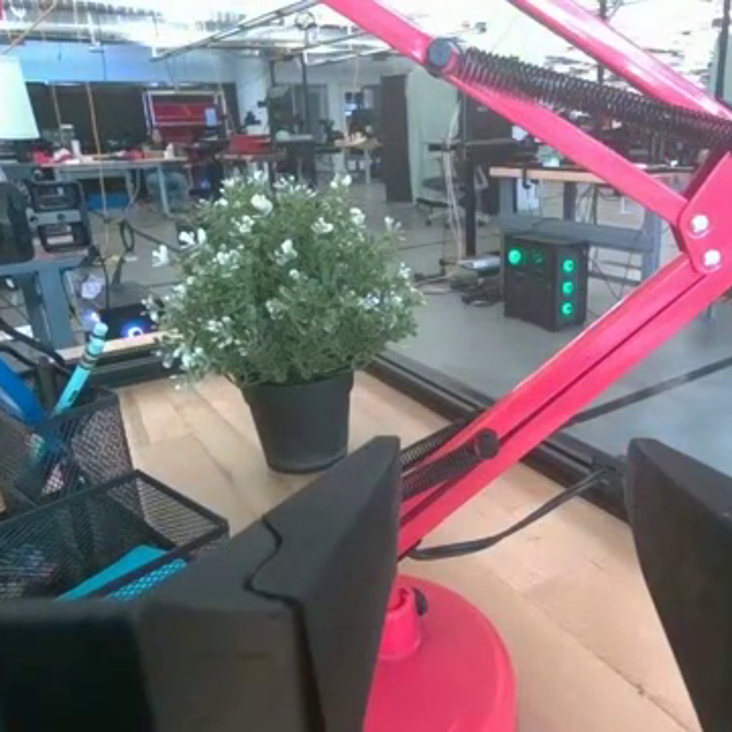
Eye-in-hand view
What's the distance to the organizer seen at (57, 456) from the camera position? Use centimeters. Approx. 40.7 centimeters.
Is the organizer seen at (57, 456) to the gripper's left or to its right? Left.
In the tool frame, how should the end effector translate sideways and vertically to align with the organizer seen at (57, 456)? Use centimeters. 25.6 centimeters left, 14.0 centimeters down.
